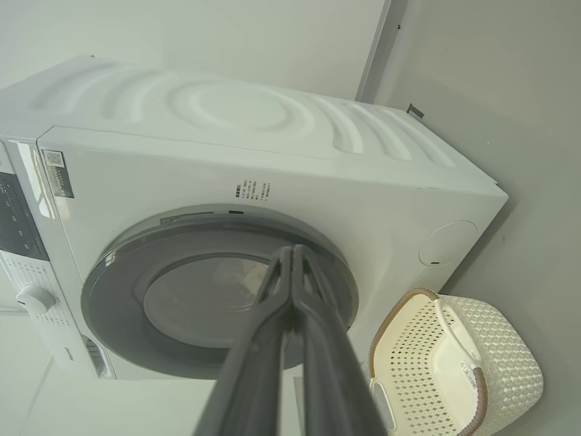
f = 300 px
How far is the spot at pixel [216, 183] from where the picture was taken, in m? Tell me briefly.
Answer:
The z-distance from the camera to the spot at pixel [216, 183] is 0.397 m.
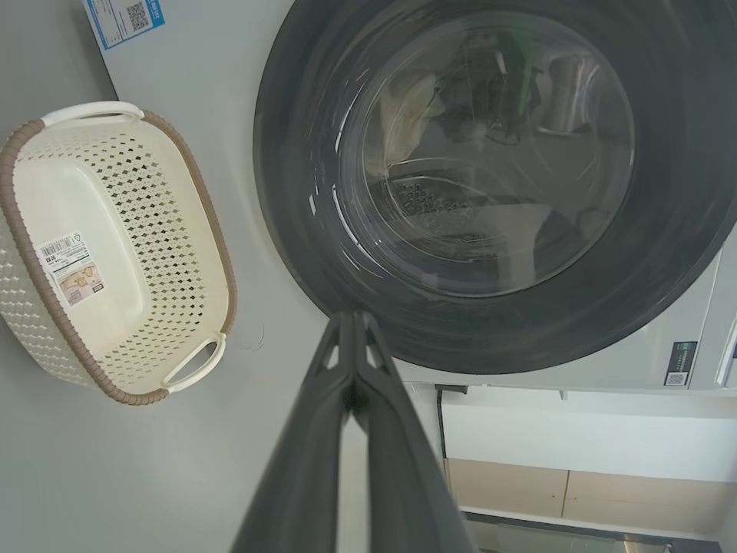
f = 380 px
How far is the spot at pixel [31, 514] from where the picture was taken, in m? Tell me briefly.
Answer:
The z-distance from the camera to the spot at pixel [31, 514] is 0.387 m.
